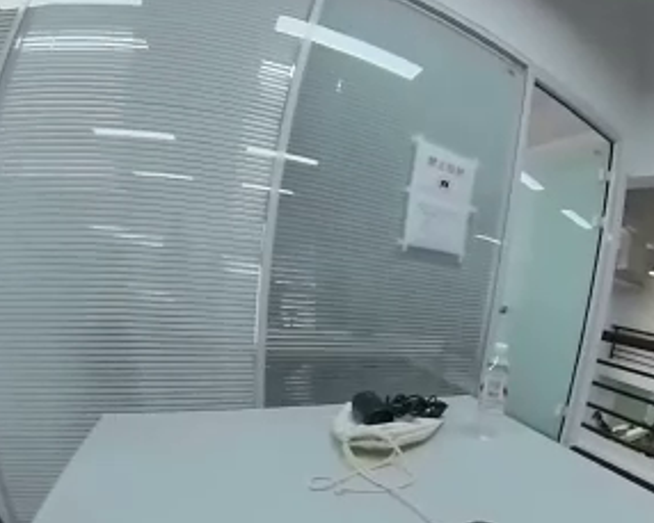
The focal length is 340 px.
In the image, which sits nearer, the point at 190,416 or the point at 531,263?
the point at 190,416

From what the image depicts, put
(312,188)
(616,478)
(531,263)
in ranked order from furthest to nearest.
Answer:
1. (531,263)
2. (312,188)
3. (616,478)

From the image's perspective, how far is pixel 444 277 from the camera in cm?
150.0

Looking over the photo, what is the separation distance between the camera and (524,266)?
176.5 cm

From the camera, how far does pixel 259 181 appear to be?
1.304 metres

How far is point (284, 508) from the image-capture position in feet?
1.381

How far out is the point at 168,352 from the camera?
1207mm

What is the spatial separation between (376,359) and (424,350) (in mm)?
238

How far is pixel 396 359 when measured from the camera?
1432mm

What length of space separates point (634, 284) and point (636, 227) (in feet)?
2.690

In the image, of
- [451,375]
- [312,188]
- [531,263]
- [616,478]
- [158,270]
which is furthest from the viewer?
[531,263]

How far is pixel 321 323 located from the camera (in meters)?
1.352

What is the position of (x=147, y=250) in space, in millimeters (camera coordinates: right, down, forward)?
(-595, -57, 1204)

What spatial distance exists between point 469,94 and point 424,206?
24.08 inches

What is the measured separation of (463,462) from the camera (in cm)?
53.6

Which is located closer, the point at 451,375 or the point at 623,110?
the point at 451,375

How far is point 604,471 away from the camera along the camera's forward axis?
0.444 m

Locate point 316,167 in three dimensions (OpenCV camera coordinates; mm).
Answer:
(-44, -345, 1358)

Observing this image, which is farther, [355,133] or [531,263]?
[531,263]

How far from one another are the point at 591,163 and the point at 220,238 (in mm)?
2186

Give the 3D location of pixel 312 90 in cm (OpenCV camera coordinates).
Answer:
(-8.0, -64.3, 135.4)

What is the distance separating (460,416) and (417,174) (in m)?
1.034

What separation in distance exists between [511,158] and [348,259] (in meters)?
0.989
